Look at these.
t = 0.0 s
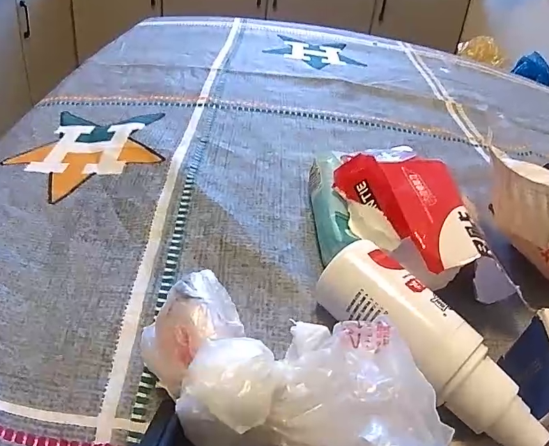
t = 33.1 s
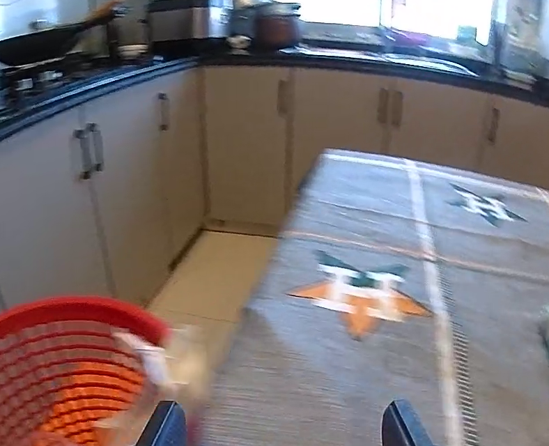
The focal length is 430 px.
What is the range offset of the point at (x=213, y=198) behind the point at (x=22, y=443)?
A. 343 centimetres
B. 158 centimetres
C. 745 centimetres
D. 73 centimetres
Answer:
B
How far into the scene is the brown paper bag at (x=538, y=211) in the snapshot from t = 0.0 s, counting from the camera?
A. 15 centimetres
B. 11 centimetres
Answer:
A
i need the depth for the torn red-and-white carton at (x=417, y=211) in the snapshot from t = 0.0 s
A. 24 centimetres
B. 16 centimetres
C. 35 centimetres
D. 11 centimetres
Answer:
B
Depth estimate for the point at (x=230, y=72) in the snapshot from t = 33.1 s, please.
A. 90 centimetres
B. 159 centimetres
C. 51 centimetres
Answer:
B
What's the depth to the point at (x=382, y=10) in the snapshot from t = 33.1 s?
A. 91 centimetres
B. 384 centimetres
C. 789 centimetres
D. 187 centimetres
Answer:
D
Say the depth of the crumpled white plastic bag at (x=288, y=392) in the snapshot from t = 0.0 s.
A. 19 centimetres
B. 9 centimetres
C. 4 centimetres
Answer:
B
